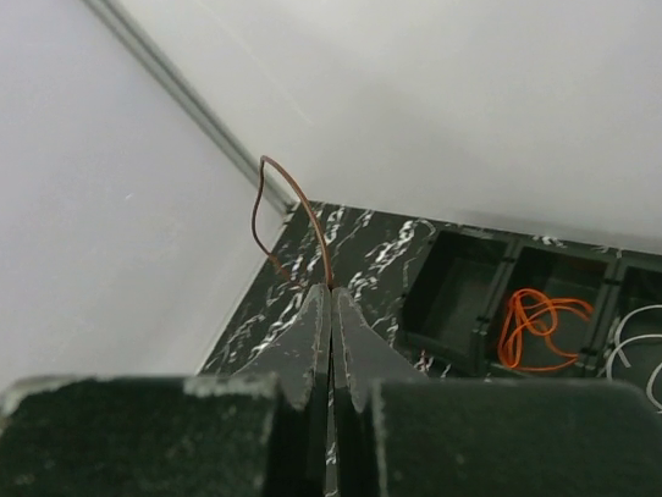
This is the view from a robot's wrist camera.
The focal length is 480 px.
### Could you tell me how far apart the point at (308, 366) and the point at (534, 298) really are?
62.6cm

### How far are the point at (390, 275) and the point at (78, 18) from each other?
60.4cm

### how far away is the point at (167, 418) from the camera in this shot
3.3cm

### Which of these is closer to the viewer: the point at (390, 275) or the point at (409, 316)?
the point at (409, 316)

